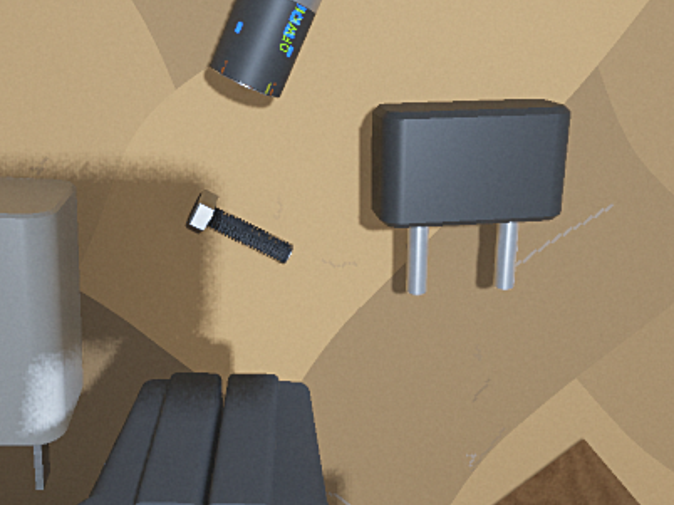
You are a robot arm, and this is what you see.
the bolt located at 235,229 depth - 148 millimetres
the charger located at 468,171 range from camera - 141 millimetres
the surface at 441,334 range from camera - 169 millimetres
farthest of the surface at 572,492 and the surface at 401,44 - The surface at 572,492
depth reading for the surface at 91,380 - 160 millimetres
distance to the surface at 435,351 minus distance to the surface at 391,49 - 23 millimetres
estimated depth of the surface at 351,160 - 153 millimetres
